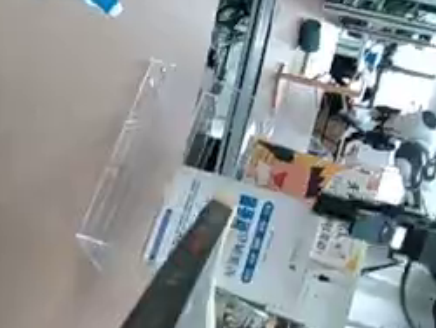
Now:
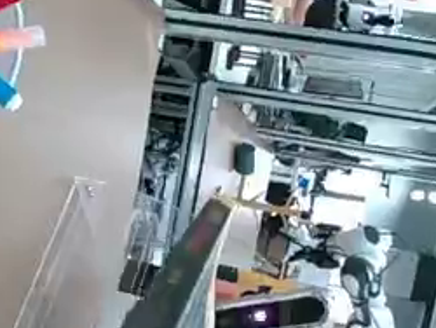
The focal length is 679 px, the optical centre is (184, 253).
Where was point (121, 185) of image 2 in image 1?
[189, 71]
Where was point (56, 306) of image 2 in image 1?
[130, 174]
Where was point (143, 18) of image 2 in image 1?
out of view
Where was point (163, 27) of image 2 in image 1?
out of view
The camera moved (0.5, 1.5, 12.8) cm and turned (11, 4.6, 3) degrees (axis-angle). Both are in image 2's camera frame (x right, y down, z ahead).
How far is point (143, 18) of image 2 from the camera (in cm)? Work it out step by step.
Same point in image 1: out of view, so can't triangulate
Depth ≈ 114.3 cm
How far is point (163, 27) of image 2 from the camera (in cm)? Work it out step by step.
Same point in image 1: out of view, so can't triangulate
Depth ≈ 124.0 cm
